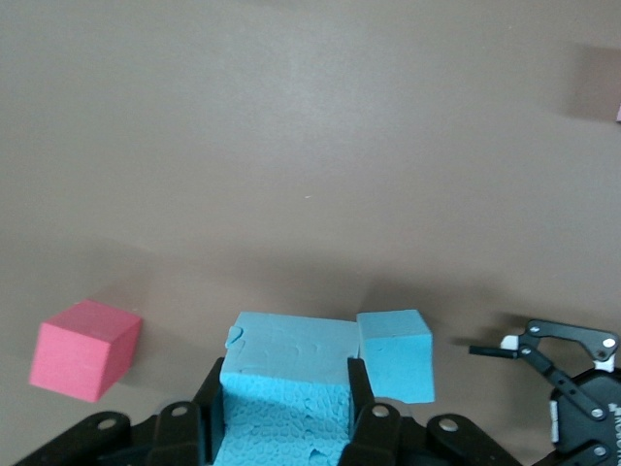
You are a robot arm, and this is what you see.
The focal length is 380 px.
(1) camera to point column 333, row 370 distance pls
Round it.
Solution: 14cm
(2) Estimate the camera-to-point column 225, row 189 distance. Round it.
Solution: 35cm
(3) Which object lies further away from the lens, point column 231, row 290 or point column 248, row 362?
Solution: point column 231, row 290
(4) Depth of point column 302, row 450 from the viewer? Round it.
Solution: 13cm
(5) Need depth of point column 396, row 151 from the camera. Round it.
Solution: 34cm
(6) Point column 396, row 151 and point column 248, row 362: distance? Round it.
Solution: 25cm
